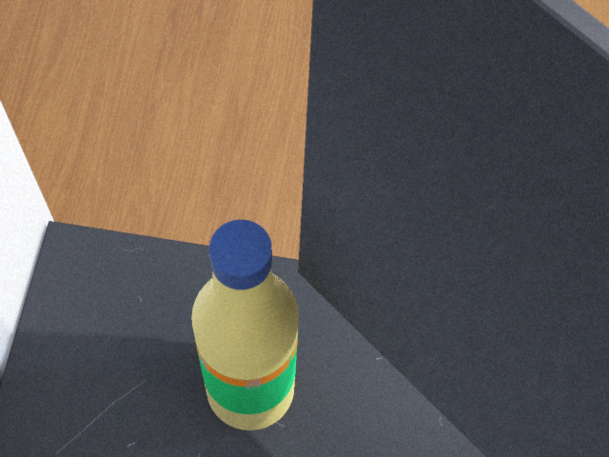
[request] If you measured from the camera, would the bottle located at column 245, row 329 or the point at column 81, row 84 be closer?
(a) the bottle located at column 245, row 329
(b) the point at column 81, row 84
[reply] a
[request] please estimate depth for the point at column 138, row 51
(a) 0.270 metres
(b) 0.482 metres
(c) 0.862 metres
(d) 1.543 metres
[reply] d
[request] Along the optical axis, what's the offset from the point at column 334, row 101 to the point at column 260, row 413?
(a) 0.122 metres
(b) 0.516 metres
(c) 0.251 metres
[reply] c
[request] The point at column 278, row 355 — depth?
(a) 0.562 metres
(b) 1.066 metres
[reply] a
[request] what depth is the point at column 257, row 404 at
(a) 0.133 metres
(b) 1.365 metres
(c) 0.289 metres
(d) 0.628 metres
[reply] d
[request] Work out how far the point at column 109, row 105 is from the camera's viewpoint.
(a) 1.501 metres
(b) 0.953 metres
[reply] a
